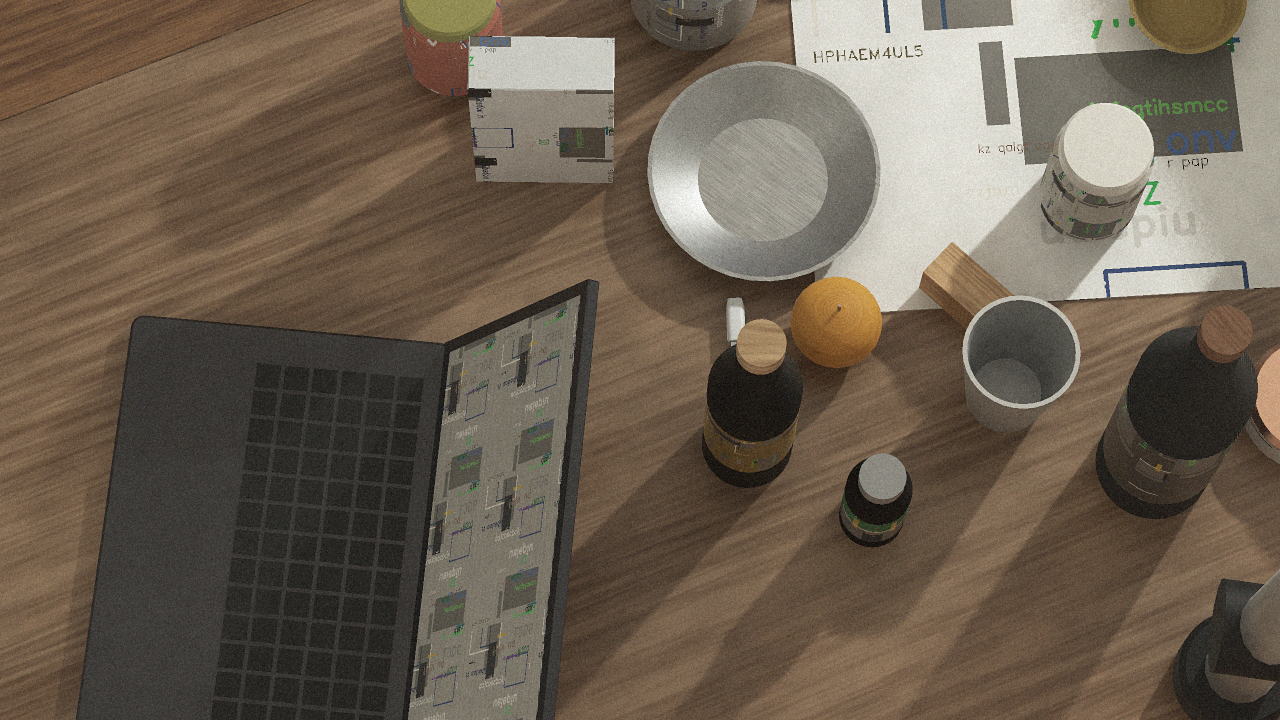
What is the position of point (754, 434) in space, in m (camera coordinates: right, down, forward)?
(0.072, 0.047, 2.299)

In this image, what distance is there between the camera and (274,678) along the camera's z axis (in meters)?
2.373

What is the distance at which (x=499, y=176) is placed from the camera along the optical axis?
2474mm

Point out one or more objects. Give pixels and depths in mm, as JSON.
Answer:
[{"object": "bottle", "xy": [875, 500], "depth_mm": 2325}]

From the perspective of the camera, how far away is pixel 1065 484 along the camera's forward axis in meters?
2.428

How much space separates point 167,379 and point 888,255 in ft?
1.604

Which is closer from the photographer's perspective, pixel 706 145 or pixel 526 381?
pixel 526 381

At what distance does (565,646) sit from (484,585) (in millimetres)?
110

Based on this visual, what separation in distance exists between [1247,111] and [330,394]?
0.652 m

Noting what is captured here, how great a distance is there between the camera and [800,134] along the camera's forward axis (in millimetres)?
2490

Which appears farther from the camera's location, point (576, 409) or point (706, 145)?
point (706, 145)

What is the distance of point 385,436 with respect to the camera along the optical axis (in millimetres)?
2419

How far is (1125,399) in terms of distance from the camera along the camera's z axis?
90.30 inches

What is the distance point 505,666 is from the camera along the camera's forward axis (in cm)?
225.5

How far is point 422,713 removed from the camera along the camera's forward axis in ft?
7.680

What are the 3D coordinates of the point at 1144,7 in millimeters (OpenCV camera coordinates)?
(346, -242, 2516)

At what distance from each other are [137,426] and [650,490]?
0.341m
